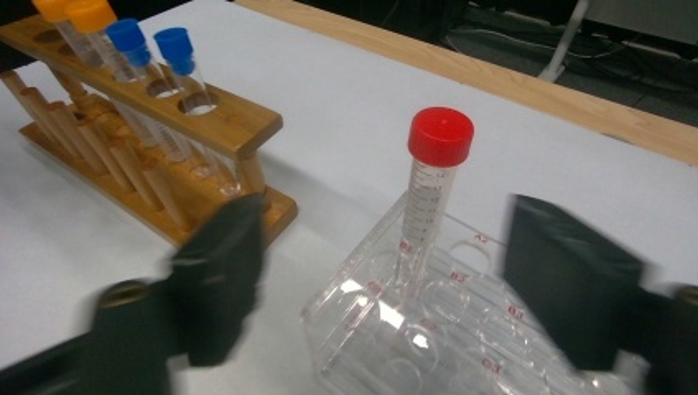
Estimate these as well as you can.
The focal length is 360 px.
[request] Depth reading at the surface at column 384, row 129?
A. 21.3 inches
B. 12.5 inches
[reply] B.
[request] Depth reading at the surface at column 591, row 361?
A. 1.4 inches
B. 2.6 inches
[reply] B.
[request] Distance of the red-capped tube at column 432, row 185 from the lens?
A. 9.1 inches
B. 16.0 inches
C. 28.3 inches
D. 5.1 inches
[reply] D.
[request] Give the depth of the surface at column 593, row 329 relative to the camera.
A. 5.0 inches
B. 2.5 inches
[reply] B.
[request] the depth at the surface at column 395, row 278?
A. 5.7 inches
B. 9.8 inches
[reply] A.
[request] Not the pixel distance, the real one: how far is the surface at column 593, row 329 from the red-capped tube at column 432, row 185?
A. 2.9 inches
B. 1.6 inches
C. 0.5 inches
D. 0.8 inches
[reply] A.
[request] depth check: the surface at column 290, row 203 vs the surface at column 481, row 272, which is farther
A. the surface at column 290, row 203
B. the surface at column 481, row 272
[reply] A.
[request] What is the distance between the camera and the surface at column 252, row 325?
A. 4.4 inches
B. 8.0 inches
[reply] B.
